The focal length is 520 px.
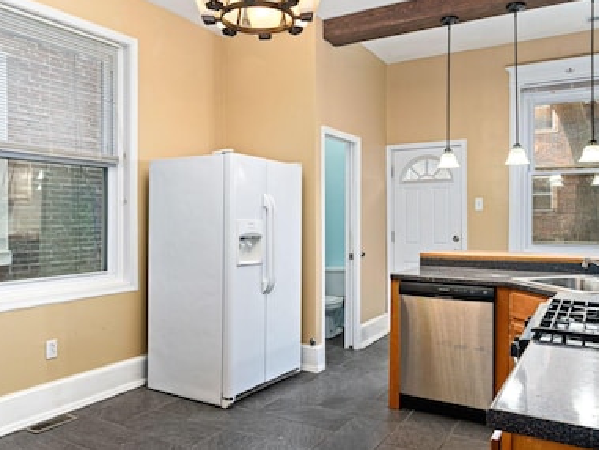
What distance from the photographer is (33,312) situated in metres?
3.24

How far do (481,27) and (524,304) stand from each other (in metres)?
2.79

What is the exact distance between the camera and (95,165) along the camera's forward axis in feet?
12.1

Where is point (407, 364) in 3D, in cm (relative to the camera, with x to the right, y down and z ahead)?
(70, 88, 333)

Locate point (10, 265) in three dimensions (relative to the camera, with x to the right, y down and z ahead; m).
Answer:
(-1.77, 0.24, 3.25)

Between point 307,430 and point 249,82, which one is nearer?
point 307,430

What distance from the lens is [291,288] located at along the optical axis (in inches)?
159

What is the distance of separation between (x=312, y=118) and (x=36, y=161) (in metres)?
1.98

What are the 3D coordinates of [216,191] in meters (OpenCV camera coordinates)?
(-0.55, -0.23, 3.48)

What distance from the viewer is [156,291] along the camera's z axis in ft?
12.5

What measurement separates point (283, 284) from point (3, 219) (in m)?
1.89

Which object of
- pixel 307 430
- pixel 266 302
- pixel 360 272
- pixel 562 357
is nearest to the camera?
pixel 562 357

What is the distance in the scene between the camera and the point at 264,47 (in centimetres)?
432

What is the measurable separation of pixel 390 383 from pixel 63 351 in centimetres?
210

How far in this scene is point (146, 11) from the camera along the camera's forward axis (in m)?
3.88

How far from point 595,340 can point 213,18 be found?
195cm

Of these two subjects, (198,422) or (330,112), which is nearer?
(198,422)

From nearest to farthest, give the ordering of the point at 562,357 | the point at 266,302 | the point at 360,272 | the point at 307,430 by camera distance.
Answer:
the point at 562,357
the point at 307,430
the point at 266,302
the point at 360,272

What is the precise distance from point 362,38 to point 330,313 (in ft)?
8.79

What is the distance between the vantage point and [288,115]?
4219 mm

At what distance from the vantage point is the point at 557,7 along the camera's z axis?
406cm

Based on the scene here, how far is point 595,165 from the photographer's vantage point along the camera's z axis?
466 cm

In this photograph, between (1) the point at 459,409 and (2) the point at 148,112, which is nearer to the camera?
(1) the point at 459,409
